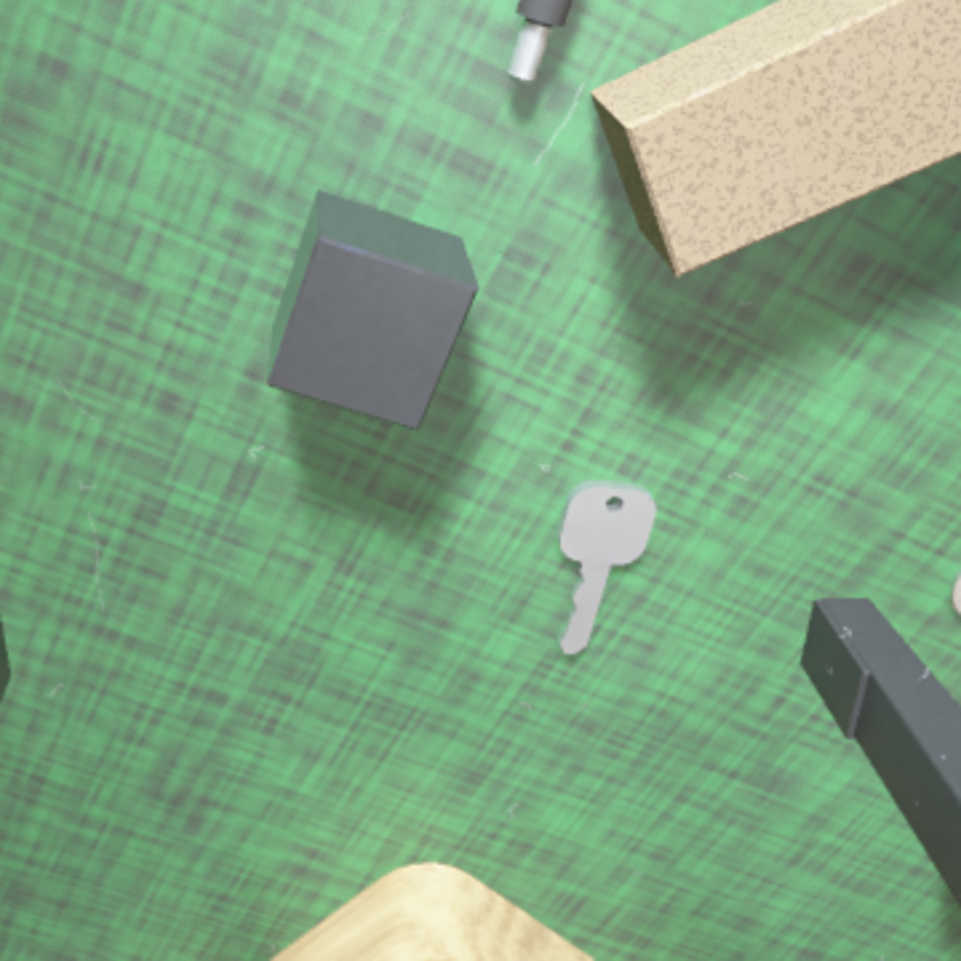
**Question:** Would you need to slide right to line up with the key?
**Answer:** Yes

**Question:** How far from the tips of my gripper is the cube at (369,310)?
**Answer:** Roughly 0.076 m

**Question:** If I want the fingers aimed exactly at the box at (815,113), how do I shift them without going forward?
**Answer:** Right 0.072 m, then up 0.053 m

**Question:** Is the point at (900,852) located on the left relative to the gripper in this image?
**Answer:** No

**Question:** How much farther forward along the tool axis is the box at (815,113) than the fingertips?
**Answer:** Roughly 0.074 m

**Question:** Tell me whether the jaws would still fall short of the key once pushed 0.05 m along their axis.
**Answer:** Yes

